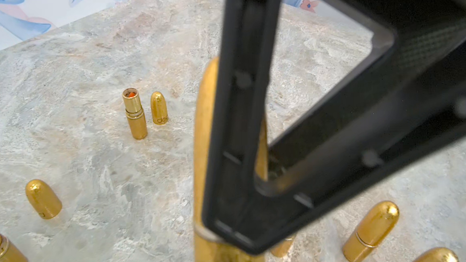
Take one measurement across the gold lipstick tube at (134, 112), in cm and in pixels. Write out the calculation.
Physical size: about 6.0 cm
Edge pixels: (128, 88), (141, 139)
Apparent size = sqrt((141 - 128)^2 + (139 - 88)^2) = 53 px
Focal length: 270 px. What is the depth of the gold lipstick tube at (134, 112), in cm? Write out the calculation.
Distance = focal length * physical size / apparent size = 270 * 6.0 / 53 = 30.6 cm
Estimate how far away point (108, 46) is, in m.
0.459
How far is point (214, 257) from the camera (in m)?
0.065
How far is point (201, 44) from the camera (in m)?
0.481
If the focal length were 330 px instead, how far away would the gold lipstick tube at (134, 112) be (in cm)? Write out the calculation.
Distance = focal length * physical size / apparent size = 330 * 6.0 / 53 = 37.4 cm
